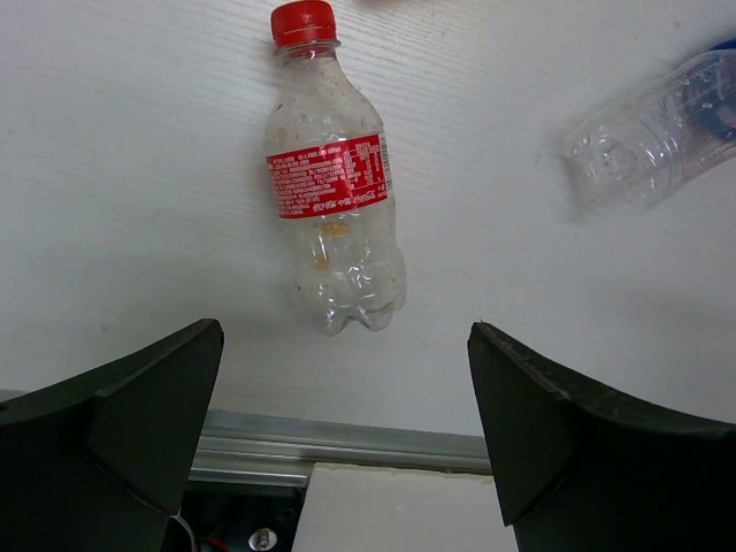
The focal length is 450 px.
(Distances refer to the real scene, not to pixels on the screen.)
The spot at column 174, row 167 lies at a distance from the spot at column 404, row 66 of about 139 mm.
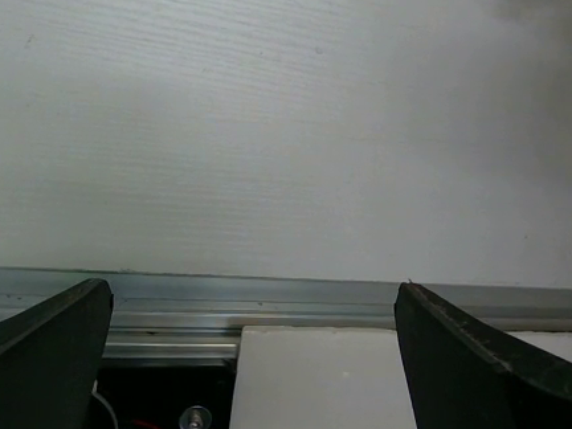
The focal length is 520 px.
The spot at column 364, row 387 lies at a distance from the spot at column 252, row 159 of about 168 mm.
